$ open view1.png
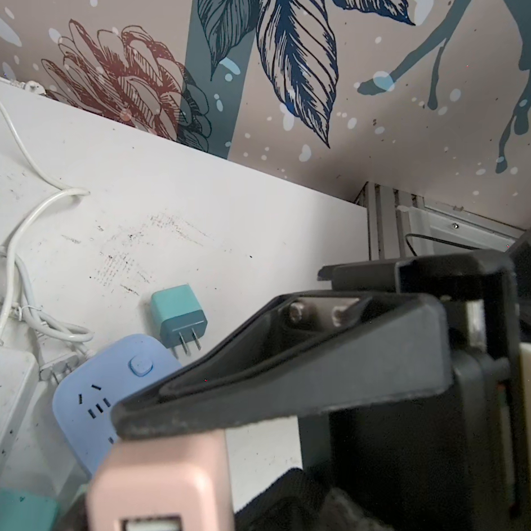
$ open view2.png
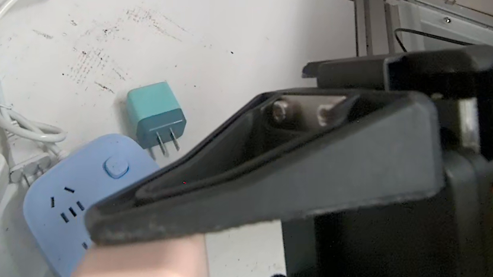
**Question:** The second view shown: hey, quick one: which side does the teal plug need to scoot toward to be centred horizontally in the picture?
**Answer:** right

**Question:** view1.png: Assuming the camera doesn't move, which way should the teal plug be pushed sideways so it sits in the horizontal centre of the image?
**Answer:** right

